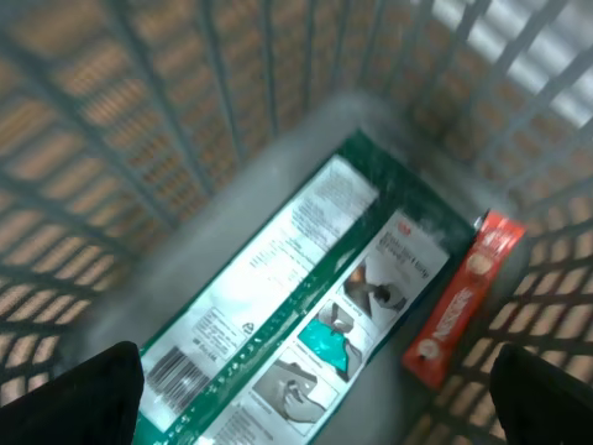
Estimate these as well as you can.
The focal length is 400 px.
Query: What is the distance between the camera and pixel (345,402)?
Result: 11.5 inches from the camera.
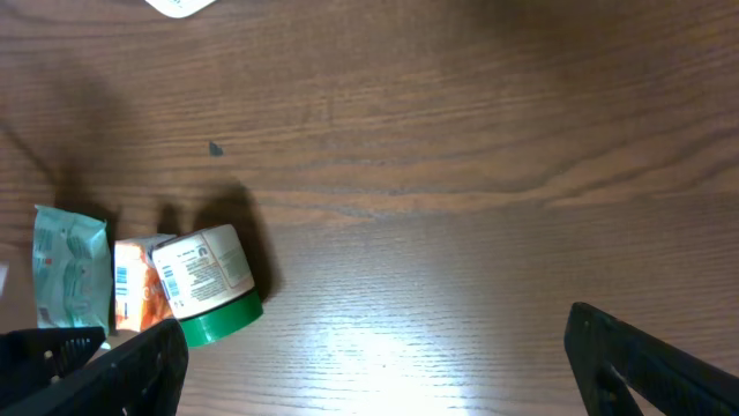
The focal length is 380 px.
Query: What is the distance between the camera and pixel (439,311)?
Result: 12.5 inches from the camera.
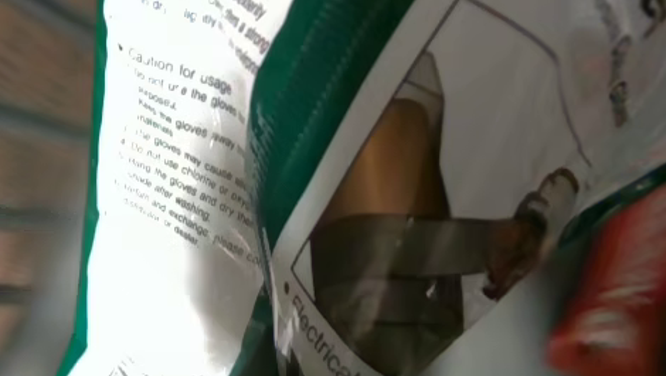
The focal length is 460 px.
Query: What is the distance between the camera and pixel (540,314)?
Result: 6.8 inches from the camera.
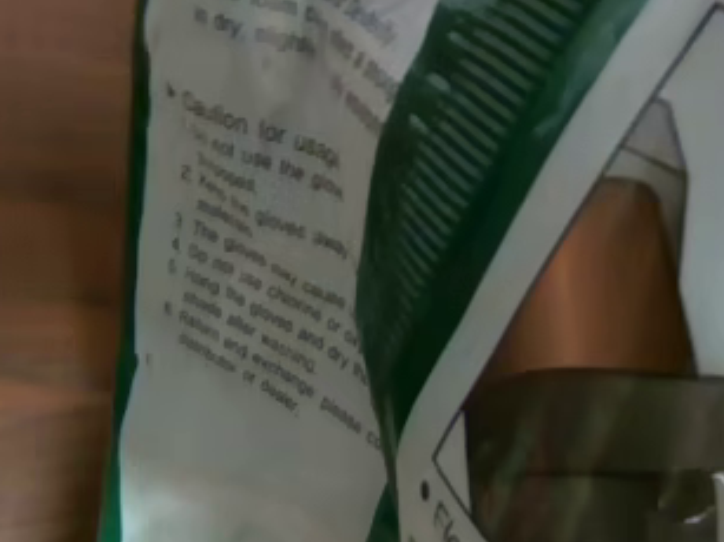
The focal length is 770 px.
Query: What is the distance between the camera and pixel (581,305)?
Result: 3.2 inches from the camera.
